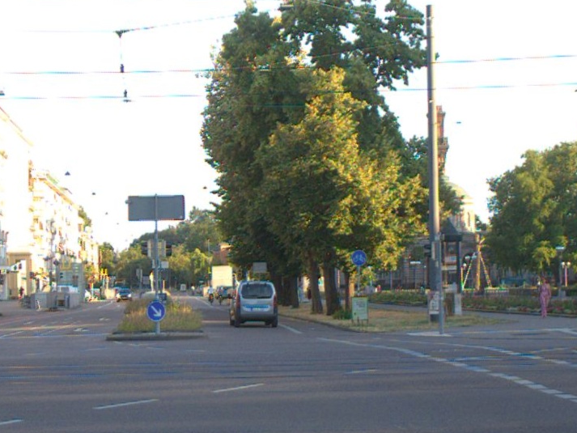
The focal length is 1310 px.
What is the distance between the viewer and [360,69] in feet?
212

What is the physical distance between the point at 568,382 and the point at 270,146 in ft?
147

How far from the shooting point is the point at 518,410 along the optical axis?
16637mm

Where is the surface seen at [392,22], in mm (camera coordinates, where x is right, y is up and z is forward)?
(5353, 9571, 68836)

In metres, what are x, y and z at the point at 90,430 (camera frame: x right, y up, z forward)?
(-2.24, -2.30, 14.58)

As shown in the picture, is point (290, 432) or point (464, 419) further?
point (464, 419)

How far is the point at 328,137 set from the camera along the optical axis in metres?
59.0

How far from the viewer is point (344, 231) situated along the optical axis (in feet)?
192

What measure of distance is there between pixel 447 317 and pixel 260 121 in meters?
21.5

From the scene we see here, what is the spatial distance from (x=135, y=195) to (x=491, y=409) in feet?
99.7

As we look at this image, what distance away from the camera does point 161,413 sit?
16356 millimetres

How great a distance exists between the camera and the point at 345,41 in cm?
6853

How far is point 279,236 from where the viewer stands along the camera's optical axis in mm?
75019

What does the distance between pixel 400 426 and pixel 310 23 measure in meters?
54.3

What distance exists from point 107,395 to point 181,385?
2049 mm

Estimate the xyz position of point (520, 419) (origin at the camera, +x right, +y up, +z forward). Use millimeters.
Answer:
(2778, -2317, 15790)

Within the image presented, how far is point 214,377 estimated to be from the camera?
22278 mm

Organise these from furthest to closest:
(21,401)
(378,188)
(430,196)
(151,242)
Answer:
(378,188) > (430,196) > (151,242) > (21,401)

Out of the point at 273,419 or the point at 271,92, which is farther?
the point at 271,92

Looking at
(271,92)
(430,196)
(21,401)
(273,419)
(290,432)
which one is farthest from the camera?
(271,92)

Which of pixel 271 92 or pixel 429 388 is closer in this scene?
pixel 429 388

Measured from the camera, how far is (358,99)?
66794 mm

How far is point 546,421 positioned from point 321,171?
4358 cm
